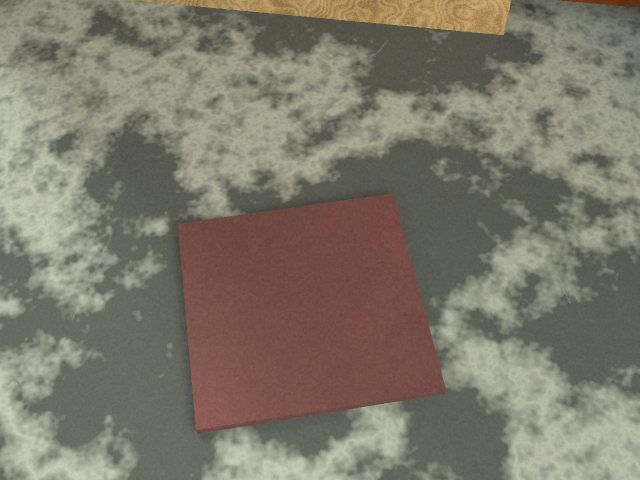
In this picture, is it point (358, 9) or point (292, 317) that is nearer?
point (292, 317)

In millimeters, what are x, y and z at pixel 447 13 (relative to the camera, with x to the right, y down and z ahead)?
(51, -90, 340)

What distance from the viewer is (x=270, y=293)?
0.28 meters

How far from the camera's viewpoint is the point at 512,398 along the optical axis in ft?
0.84

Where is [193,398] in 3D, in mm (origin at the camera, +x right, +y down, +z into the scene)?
(-38, 47, 255)

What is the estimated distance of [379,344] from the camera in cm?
26.4

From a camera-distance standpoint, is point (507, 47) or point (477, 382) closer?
point (477, 382)

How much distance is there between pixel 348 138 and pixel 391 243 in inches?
1.99

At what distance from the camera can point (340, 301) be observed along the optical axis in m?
0.27

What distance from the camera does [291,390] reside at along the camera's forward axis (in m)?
0.26

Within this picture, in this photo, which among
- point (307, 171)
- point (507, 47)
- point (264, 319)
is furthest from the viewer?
point (507, 47)

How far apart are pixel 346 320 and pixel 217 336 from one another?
41 mm

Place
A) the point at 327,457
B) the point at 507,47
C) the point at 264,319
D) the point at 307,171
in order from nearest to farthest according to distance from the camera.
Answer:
1. the point at 327,457
2. the point at 264,319
3. the point at 307,171
4. the point at 507,47

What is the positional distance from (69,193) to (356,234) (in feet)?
0.34

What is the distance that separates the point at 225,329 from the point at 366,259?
5.2 centimetres

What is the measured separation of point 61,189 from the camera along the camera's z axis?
0.996 ft

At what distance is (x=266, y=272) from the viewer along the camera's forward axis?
27.9 centimetres

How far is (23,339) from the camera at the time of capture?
270mm

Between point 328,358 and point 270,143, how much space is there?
0.299 ft

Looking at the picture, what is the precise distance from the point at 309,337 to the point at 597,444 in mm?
90

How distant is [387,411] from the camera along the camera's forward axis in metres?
0.26

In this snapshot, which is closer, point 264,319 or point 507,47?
point 264,319

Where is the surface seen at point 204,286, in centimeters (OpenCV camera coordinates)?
(-3.7, 1.5, 27.7)
